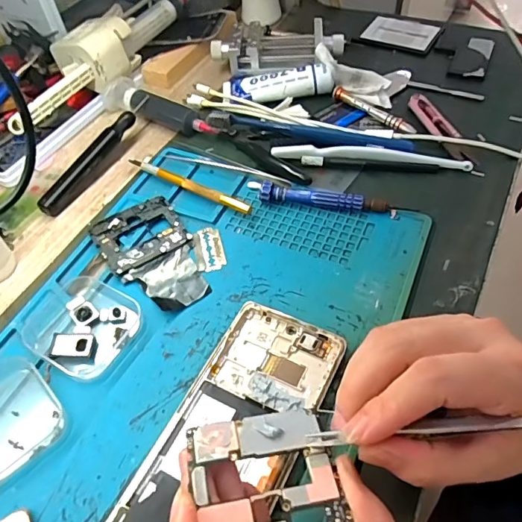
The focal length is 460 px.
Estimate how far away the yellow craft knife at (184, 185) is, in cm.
39.8
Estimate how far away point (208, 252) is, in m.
0.35
